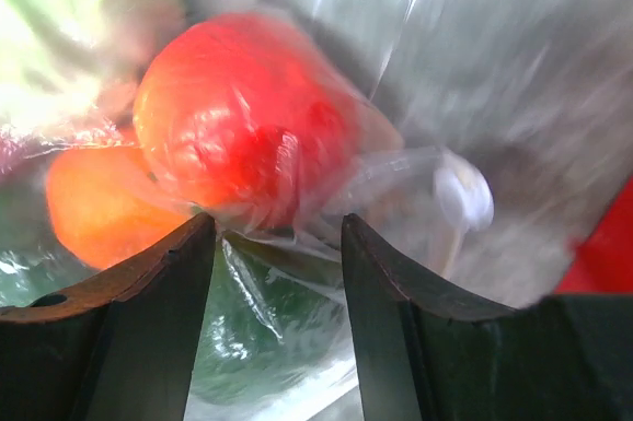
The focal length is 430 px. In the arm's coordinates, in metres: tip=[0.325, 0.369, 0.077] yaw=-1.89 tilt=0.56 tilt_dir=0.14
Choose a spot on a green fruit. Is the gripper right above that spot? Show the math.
Green fruit: at (268, 329)
Spot straight below the gripper: (275, 222)
Offset right in the picture ≈ -0.002 m
Offset up in the picture ≈ -0.044 m
Picture right, in the arm's axes = (cos(yaw), sin(yaw)) = (cos(-1.89), sin(-1.89)) = (-0.314, -0.949)
Picture up, in the arm's axes = (-sin(yaw), cos(yaw)) = (0.949, -0.314)
Move = offset right × picture right + offset up × picture up = -0.002 × (-0.314, -0.949) + (-0.044) × (0.949, -0.314) = (-0.041, 0.016) m
New position = tip + move = (0.325, 0.369) + (-0.041, 0.016) = (0.284, 0.385) m
Distance to move = √((-0.041)² + 0.016²) = 0.044 m
Lined up (within 0.02 m)? 0.044 ≥ 0.02, so no
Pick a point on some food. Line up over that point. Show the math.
Food: at (246, 127)
Spot straight below the gripper: (275, 222)
Offset right in the picture ≈ -0.009 m
Offset up in the picture ≈ 0.034 m
Picture right, in the arm's axes = (cos(yaw), sin(yaw)) = (cos(-1.89), sin(-1.89)) = (-0.314, -0.949)
Picture up, in the arm's axes = (-sin(yaw), cos(yaw)) = (0.949, -0.314)
Move = offset right × picture right + offset up × picture up = -0.009 × (-0.314, -0.949) + 0.034 × (0.949, -0.314) = (0.035, -0.002) m
New position = tip + move = (0.325, 0.369) + (0.035, -0.002) = (0.360, 0.367) m
Distance to move = √(0.035² + (-0.002)²) = 0.035 m
Lined up already (within 0.02 m)? 0.035 ≥ 0.02, so no
